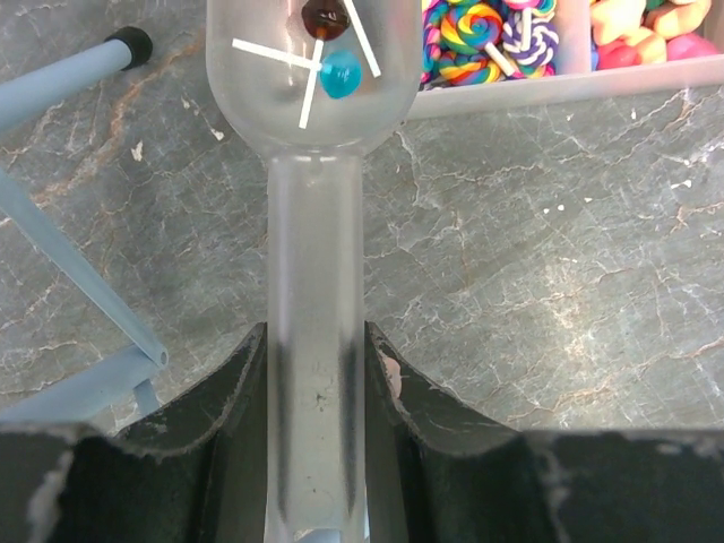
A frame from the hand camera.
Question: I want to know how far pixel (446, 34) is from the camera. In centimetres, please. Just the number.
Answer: 22.0

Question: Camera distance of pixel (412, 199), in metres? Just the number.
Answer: 0.261

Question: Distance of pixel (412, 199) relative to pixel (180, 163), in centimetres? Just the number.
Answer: 12.9

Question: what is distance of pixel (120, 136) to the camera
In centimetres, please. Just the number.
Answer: 26.4

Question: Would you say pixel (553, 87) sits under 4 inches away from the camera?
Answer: no

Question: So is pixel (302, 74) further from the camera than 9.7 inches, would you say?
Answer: no

